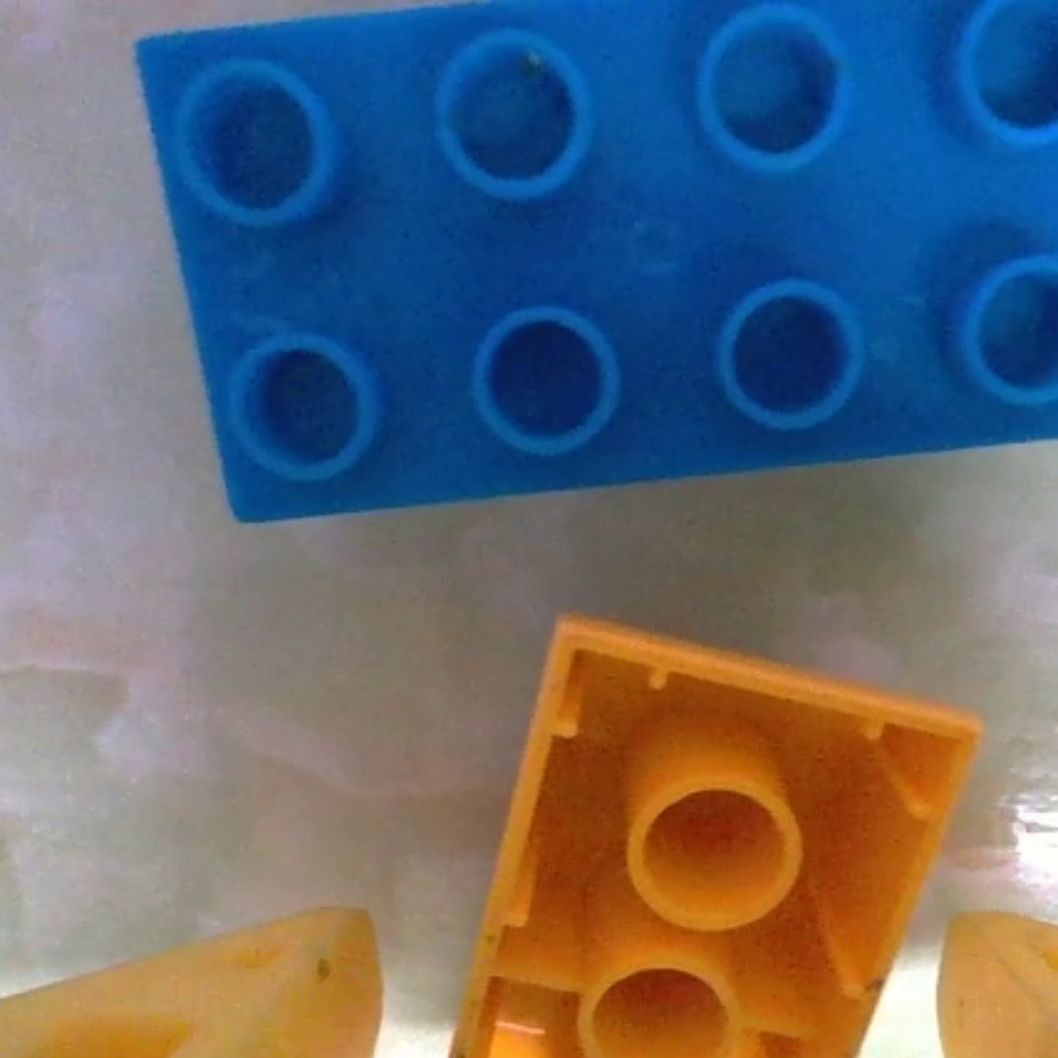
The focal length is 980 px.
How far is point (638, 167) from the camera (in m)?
0.06
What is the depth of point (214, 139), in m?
0.06
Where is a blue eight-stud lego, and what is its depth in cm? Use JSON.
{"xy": [647, 249], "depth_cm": 6.4}
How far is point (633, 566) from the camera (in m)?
0.09
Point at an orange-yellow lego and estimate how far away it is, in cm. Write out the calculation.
Location: (695, 942)
Edge pixels: (489, 900), (881, 996)
Size in the image = √((881 - 489)² + (996 - 900)²) = 404 px
Actual size ≈ 3.2 cm
Depth = focal length · actual size / size in the image = 980 · 3.2 / 404 = 7.8 cm
